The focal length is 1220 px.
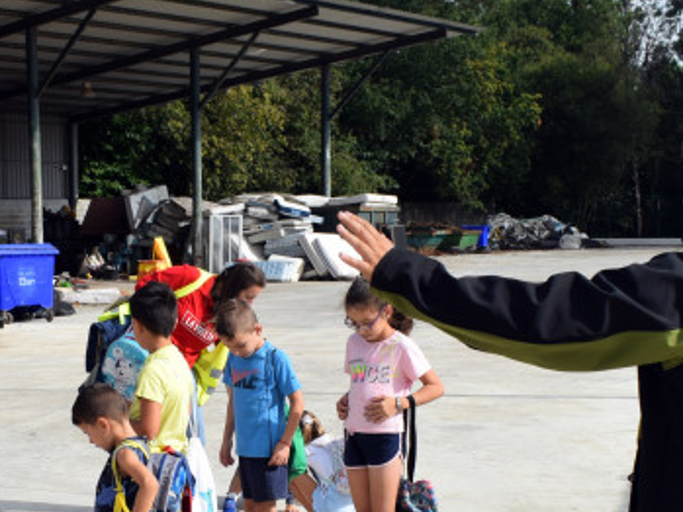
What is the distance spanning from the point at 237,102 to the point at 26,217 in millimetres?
7426

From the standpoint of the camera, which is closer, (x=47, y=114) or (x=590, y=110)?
(x=47, y=114)

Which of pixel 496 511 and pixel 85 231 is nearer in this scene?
pixel 496 511

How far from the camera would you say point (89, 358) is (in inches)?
236

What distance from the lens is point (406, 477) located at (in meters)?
5.25

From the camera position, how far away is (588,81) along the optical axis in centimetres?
5761

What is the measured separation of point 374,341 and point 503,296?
282 cm

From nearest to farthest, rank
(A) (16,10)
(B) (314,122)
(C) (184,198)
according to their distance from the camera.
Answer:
1. (A) (16,10)
2. (C) (184,198)
3. (B) (314,122)

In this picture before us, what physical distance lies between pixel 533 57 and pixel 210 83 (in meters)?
29.6

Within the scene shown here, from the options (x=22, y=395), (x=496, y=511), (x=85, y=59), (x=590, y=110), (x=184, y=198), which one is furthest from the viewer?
(x=590, y=110)

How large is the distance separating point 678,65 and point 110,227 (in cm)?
3957

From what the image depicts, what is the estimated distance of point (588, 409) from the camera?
33.6 feet

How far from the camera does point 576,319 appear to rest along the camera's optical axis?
231 centimetres

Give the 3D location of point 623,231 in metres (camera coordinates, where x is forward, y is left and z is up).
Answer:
(59.59, -12.88, 1.00)

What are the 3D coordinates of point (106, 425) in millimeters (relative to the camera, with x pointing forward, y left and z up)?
(4181, 818, -588)

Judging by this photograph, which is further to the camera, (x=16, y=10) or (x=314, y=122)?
(x=314, y=122)

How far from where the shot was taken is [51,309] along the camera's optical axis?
776 inches

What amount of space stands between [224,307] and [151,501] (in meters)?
1.29

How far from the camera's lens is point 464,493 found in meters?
7.20

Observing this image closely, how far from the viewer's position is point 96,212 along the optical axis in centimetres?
3277

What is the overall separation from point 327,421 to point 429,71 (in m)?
42.4

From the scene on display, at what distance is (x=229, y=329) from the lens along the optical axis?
5.20 metres

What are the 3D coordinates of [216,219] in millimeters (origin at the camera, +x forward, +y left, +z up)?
(30520, 3128, 902)
